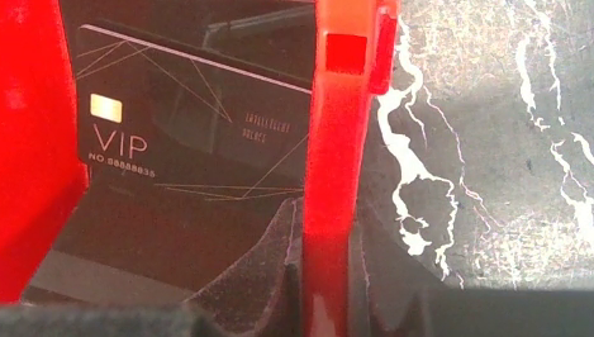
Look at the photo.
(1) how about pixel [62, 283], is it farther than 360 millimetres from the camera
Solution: No
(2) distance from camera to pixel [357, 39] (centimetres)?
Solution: About 8.8 centimetres.
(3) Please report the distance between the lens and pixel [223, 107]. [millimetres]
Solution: About 171 millimetres from the camera.
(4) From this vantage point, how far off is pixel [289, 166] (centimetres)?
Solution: Maybe 17.5 centimetres.
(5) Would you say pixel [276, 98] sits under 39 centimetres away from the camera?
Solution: Yes
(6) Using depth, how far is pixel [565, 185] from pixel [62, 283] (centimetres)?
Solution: roughly 18.0 centimetres
